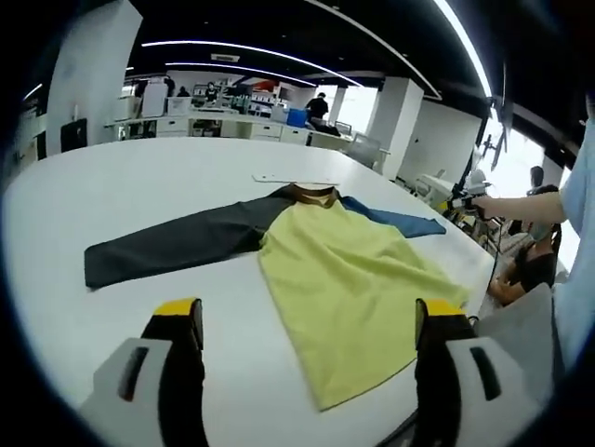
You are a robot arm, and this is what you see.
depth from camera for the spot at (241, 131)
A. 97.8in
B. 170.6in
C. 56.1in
A
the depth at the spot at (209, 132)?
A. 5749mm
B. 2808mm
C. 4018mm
C
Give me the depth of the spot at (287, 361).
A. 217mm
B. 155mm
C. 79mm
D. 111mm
B
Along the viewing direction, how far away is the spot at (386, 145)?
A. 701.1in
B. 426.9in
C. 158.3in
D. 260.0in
C
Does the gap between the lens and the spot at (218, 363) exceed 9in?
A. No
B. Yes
A
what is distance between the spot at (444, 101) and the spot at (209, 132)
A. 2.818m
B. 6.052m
B
